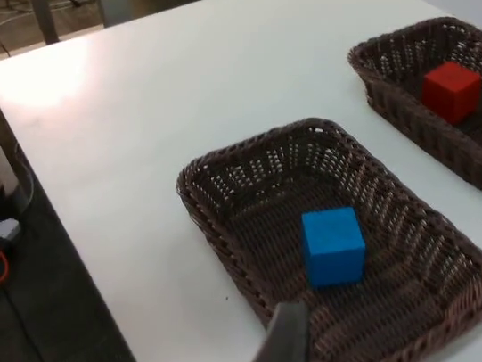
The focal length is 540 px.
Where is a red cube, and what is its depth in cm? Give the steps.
Pixel: (452, 86)
Endpoints: (424, 78), (476, 104)
Span in the image = sqrt((476 - 424)^2 + (104 - 78)^2) = 58 px
Real span: about 7.4 cm
Distance from the camera = focal length * real span / span in the image = 540 * 7.4 / 58 = 68.9 cm
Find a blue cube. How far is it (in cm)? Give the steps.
Pixel: (333, 242)
Endpoints: (328, 210), (339, 283)
Span in the image = sqrt((339 - 328)^2 + (283 - 210)^2) = 74 px
Real span: about 6.8 cm
Distance from the camera = focal length * real span / span in the image = 540 * 6.8 / 74 = 49.6 cm
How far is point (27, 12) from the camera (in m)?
2.553
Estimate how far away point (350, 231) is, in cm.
48.1
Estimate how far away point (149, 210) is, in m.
0.591
